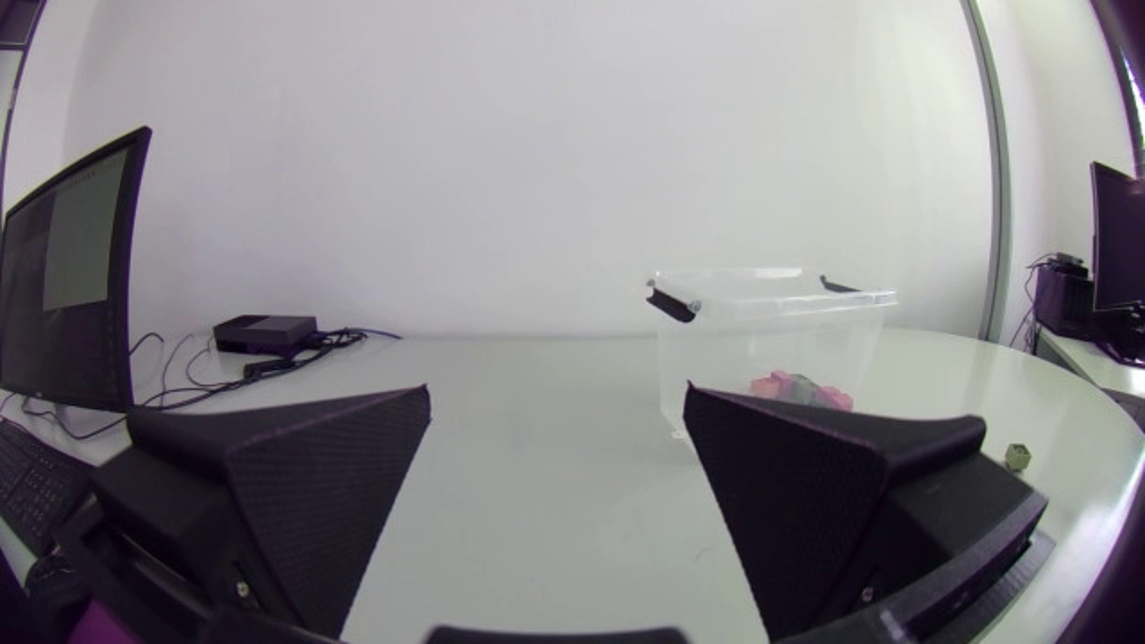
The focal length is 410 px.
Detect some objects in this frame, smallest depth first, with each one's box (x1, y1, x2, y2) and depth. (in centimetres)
- clear plastic storage bin: [649, 268, 898, 436], 33.8 cm
- pink object: [751, 377, 782, 399], 35.7 cm
- pink object: [816, 386, 853, 411], 39.3 cm
- black box: [213, 315, 317, 358], 66.3 cm

